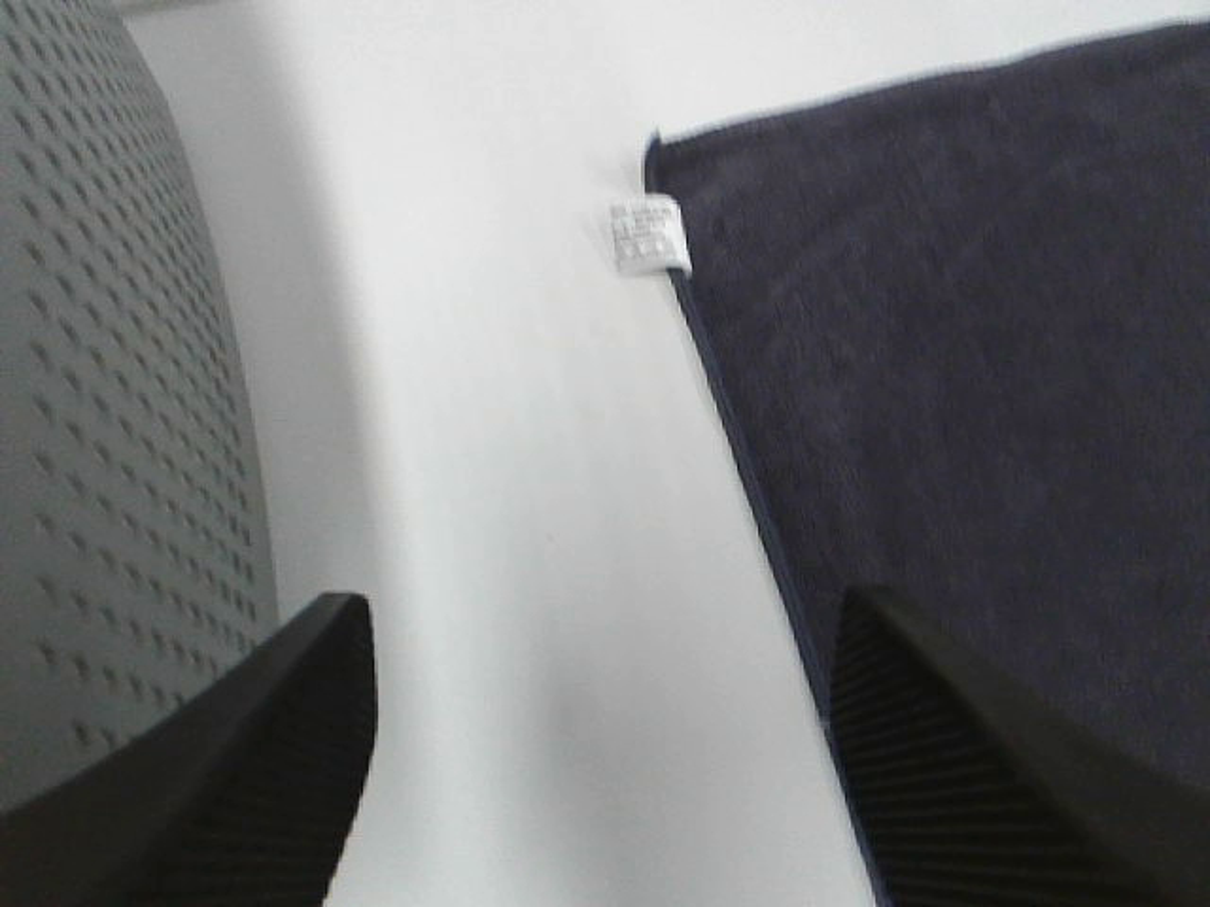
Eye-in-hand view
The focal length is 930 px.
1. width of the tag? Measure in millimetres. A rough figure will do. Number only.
25
